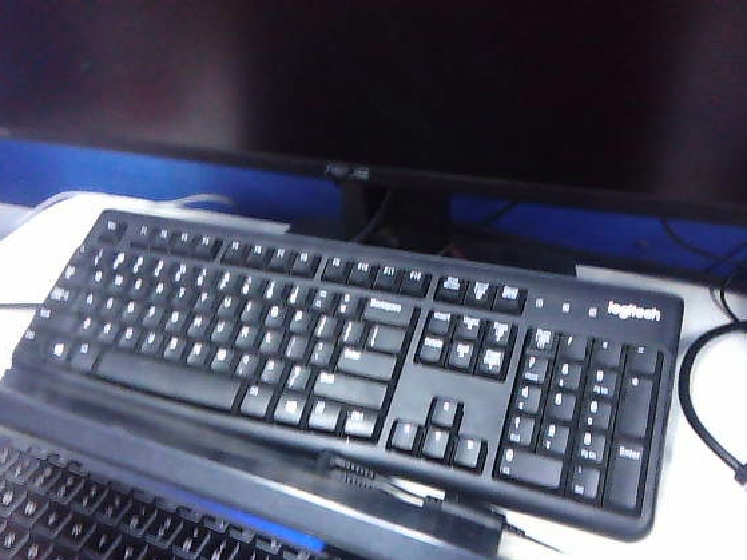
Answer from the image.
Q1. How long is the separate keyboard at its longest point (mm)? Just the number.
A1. 440

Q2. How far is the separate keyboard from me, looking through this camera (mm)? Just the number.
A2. 384

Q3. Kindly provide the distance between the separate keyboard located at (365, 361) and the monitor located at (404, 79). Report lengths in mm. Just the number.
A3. 169

